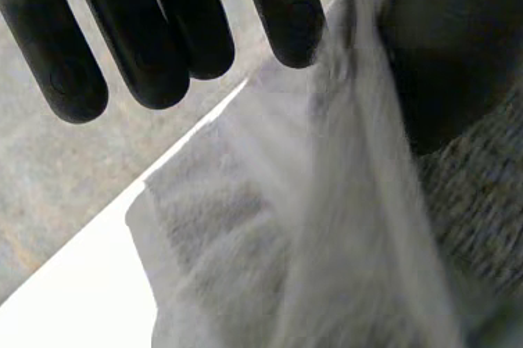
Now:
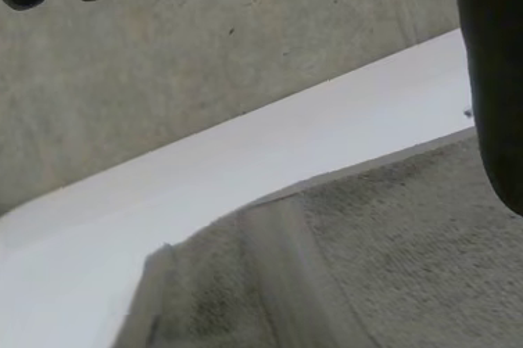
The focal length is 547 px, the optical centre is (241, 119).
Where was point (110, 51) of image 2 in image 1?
[41, 96]
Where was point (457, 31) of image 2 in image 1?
out of view
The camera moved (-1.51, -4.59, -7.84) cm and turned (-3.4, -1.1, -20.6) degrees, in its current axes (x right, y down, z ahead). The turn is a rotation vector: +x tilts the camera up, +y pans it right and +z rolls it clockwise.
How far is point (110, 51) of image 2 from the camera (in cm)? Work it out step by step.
In image 1: (41, 96)
Lens distortion: small
Without the rotation = (41, 96) rotated by (3.4, 1.1, 20.6) degrees = (78, -3)
Shift in y = -3 - 51 = -54 px
Pixels from centre = -3 - 119 = -122 px
Depth = (focal length × move down - pixels from centre × move ahead) / shift = (547 × (-4.59) - (-122) × (-7.84)) / (-54) = (-2510.73 - 956.48) / (-54) = -3467.21 / (-54) = 64.2 cm
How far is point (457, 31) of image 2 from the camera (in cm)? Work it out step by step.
In image 1: out of view, so can't triangulate
Depth by eye ≈ 66.8 cm
